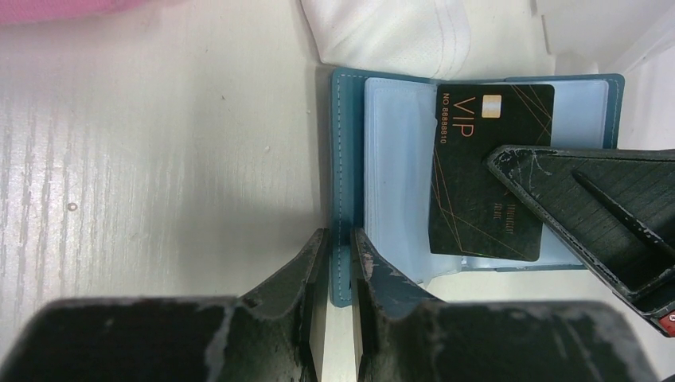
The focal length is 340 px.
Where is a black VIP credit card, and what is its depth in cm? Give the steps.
Position in the image: (490, 115)
Edge pixels: (484, 256), (496, 84)
Size in pixels = √((496 − 484)² + (256 − 84)²) = 172 px
True size ≈ 8.1 cm
Depth = focal length × true size ÷ size in pixels = 340 × 8.1 ÷ 172 = 16.0 cm
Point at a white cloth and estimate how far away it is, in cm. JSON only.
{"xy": [395, 36], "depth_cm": 15.3}
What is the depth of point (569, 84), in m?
0.16
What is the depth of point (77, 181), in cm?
10.8
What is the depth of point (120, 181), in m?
0.11
